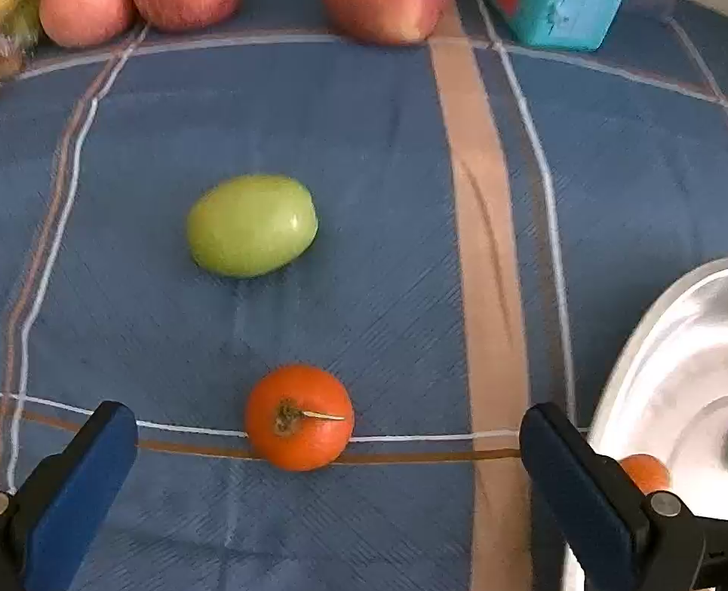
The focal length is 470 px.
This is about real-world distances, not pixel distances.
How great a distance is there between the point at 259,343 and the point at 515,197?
129mm

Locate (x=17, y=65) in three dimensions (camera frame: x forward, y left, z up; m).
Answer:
(0.235, 0.249, 0.166)

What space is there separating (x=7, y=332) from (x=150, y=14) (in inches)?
8.33

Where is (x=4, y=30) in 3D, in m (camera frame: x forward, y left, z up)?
(0.201, 0.239, 0.178)

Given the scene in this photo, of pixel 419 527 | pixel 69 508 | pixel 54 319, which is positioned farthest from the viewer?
pixel 54 319

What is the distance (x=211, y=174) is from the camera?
20.4cm

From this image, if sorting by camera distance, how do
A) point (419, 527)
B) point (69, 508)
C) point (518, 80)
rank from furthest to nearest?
point (518, 80), point (419, 527), point (69, 508)

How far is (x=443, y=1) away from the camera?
0.739 feet

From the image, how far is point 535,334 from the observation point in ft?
0.591

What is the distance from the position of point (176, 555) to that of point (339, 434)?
0.080 meters

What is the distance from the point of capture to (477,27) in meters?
0.259

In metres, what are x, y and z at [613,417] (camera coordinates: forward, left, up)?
(0.141, -0.087, -0.043)

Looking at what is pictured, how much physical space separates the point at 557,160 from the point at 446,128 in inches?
2.31

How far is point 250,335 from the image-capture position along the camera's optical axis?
0.581 feet

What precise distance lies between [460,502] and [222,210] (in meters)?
0.139

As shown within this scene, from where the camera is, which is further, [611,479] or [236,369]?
[236,369]

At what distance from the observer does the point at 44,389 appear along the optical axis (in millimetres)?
163

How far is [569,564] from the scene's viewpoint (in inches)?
4.76

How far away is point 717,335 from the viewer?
0.178 meters

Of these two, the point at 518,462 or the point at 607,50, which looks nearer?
the point at 518,462

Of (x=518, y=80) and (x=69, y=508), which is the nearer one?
(x=69, y=508)

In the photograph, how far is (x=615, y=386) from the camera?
5.64 inches

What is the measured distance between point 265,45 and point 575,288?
0.216m
